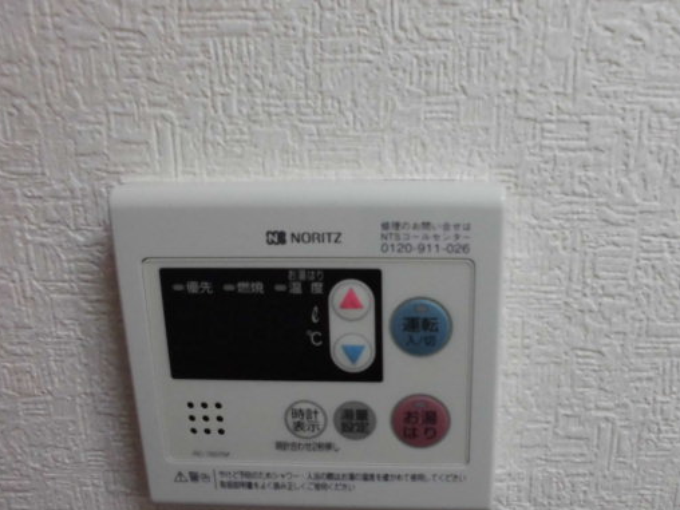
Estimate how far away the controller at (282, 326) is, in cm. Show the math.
Opposite edges: (126, 345), (497, 345)
Actual span ≈ 13.5 cm
Span in the image = 497 − 126 = 371 px
Focal length ≈ 640 px
Depth = focal length × actual span ÷ span in the image = 640 × 13.5 ÷ 371 = 23.3 cm
